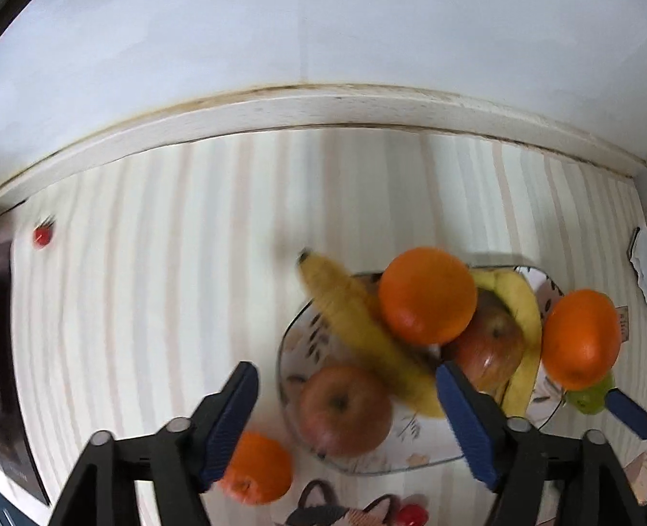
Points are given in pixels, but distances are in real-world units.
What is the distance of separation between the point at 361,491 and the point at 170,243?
281 millimetres

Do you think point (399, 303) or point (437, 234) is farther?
point (437, 234)

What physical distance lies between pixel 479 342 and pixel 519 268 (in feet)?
0.312

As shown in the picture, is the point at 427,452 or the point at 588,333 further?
the point at 427,452

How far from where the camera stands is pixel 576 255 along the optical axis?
248mm

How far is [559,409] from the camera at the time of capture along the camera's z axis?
0.214 m

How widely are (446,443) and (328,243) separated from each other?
19.8cm

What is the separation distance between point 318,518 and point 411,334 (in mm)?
201

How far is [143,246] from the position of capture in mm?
244

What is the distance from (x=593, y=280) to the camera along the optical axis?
0.797 ft

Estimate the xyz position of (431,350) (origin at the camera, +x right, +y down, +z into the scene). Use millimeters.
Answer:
(77, 62, 196)

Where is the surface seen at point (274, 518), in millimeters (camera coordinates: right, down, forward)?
(-52, 232, 195)

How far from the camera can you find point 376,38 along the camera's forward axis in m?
0.175

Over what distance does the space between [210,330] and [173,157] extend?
177mm

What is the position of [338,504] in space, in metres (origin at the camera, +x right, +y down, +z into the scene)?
(0.009, 0.214, 0.199)

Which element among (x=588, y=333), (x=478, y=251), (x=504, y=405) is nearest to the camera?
(x=588, y=333)

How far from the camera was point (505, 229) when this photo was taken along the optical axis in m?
0.252

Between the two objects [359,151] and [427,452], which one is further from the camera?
[359,151]

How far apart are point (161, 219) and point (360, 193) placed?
0.615ft

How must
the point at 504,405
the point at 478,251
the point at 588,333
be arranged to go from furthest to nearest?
the point at 478,251, the point at 504,405, the point at 588,333

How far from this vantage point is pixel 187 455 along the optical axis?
0.197 ft

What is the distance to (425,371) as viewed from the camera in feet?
0.603

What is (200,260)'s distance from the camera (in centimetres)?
24.2
